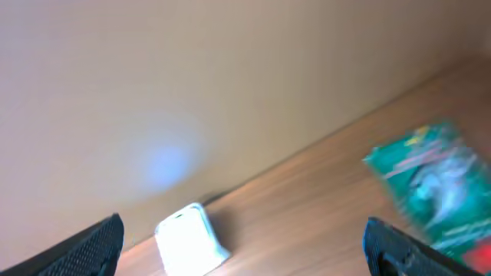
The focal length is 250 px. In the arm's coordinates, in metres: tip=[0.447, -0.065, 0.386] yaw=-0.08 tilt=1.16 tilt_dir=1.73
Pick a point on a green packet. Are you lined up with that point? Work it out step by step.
Green packet: pixel (430, 192)
Spot straight below the gripper: below the picture
Offset right in the picture ≈ 0.142 m
Offset up in the picture ≈ 0.155 m
Picture right, in the arm's axes = (cos(yaw), sin(yaw)) = (cos(-0.08), sin(-0.08)) = (0.997, -0.080)
Picture up, in the arm's axes = (-sin(yaw), cos(yaw)) = (0.080, 0.997)
Move = offset right × picture right + offset up × picture up = 0.142 × (0.997, -0.080) + 0.155 × (0.080, 0.997) = (0.154, 0.143) m
Target = tip + move = (0.447, -0.065) + (0.154, 0.143) = (0.601, 0.078) m
Distance to move = √(0.154² + 0.143²) = 0.210 m
Lined up (within 0.02 m)? 0.210 ≥ 0.02, so no
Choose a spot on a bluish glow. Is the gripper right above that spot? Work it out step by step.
Bluish glow: pixel (165, 164)
Spot straight below the gripper: below the picture
Offset right in the picture ≈ -0.293 m
Offset up in the picture ≈ 0.233 m
Picture right, in the arm's axes = (cos(yaw), sin(yaw)) = (cos(-0.08), sin(-0.08)) = (0.997, -0.080)
Picture up, in the arm's axes = (-sin(yaw), cos(yaw)) = (0.080, 0.997)
Move = offset right × picture right + offset up × picture up = -0.293 × (0.997, -0.080) + 0.233 × (0.080, 0.997) = (-0.273, 0.256) m
Target = tip + move = (0.447, -0.065) + (-0.273, 0.256) = (0.174, 0.191) m
Distance to move = √((-0.273)² + 0.256²) = 0.374 m
Lined up (within 0.02 m)? 0.374 ≥ 0.02, so no
